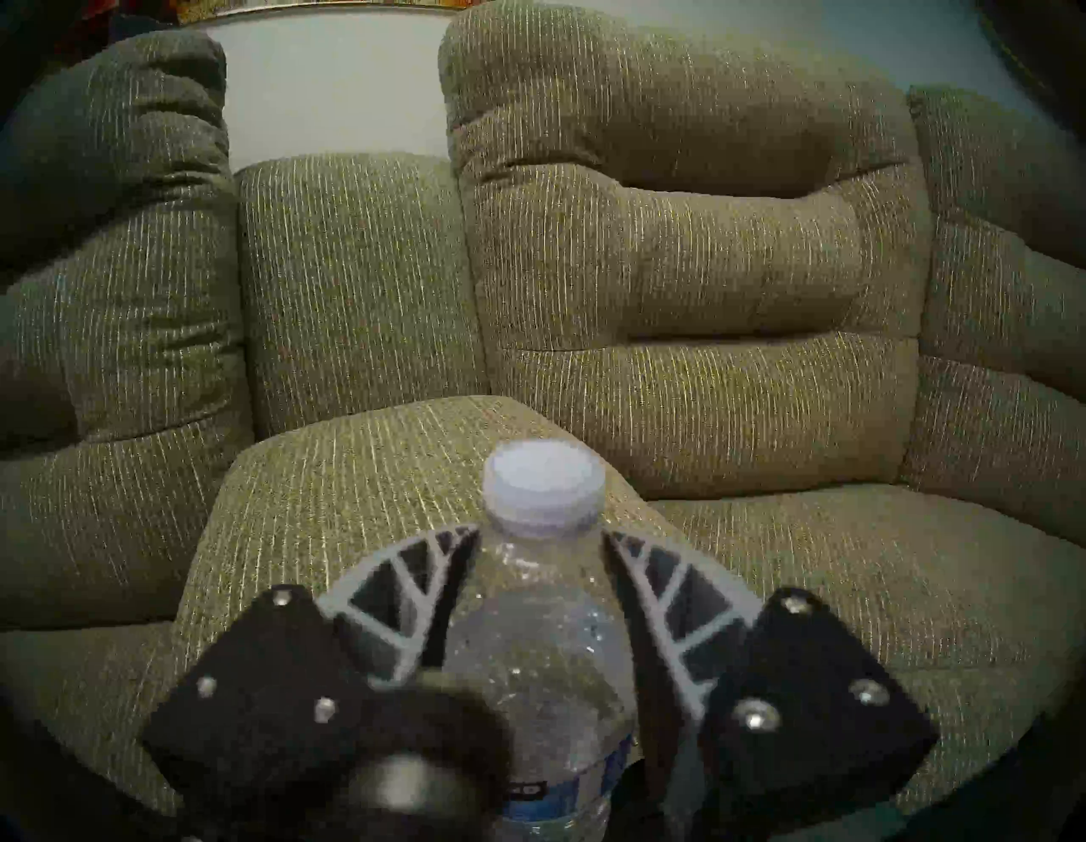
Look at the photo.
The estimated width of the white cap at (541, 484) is 0.027 m.
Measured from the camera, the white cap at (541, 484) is 0.090 m away.
